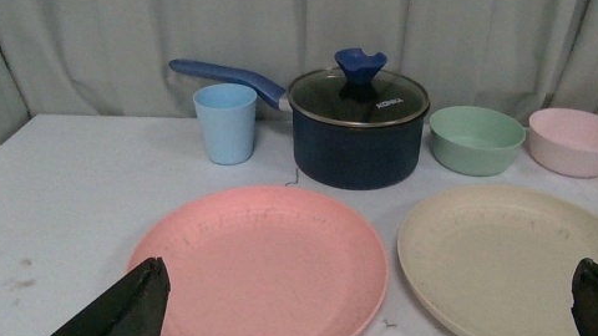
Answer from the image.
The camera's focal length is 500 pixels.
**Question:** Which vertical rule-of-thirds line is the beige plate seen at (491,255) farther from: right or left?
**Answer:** left

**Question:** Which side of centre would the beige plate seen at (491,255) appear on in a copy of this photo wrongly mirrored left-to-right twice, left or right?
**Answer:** right

